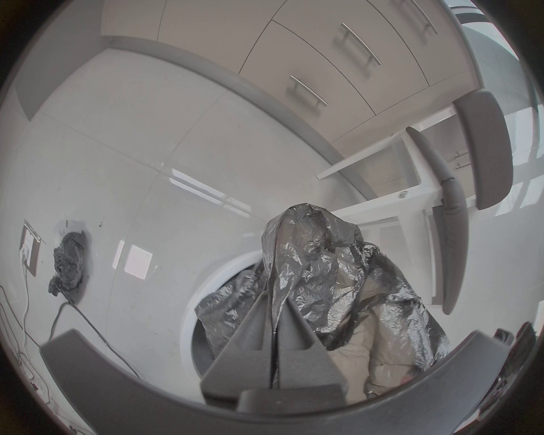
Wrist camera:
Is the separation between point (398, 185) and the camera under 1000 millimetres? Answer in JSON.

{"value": true}

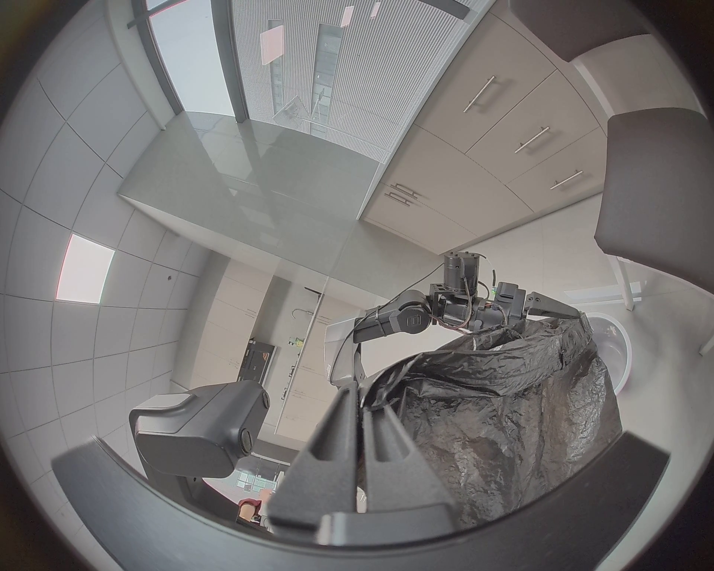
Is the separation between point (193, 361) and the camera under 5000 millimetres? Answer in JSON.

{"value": true}

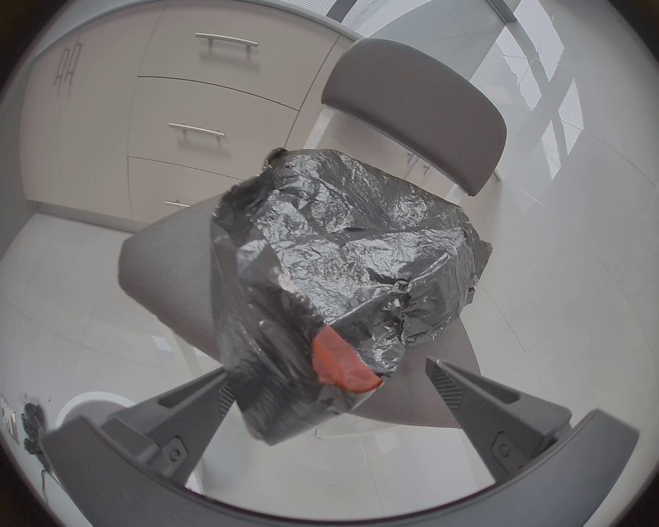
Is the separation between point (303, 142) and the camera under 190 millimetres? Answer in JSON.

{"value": false}

